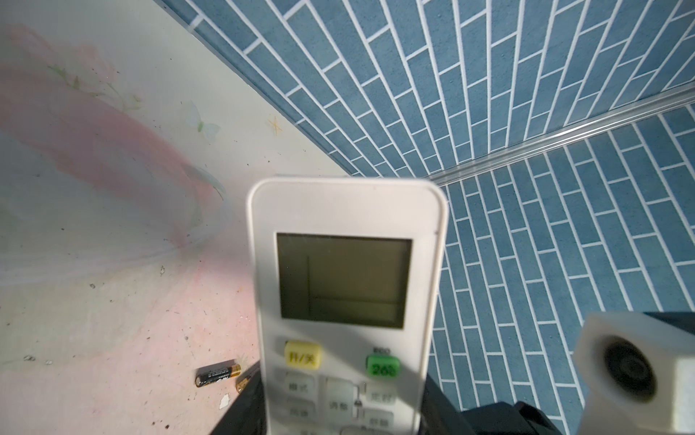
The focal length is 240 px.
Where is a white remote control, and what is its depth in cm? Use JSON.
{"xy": [346, 239], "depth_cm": 6.7}
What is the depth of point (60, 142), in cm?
18.5
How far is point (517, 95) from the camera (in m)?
0.497
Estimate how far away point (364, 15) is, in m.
0.339
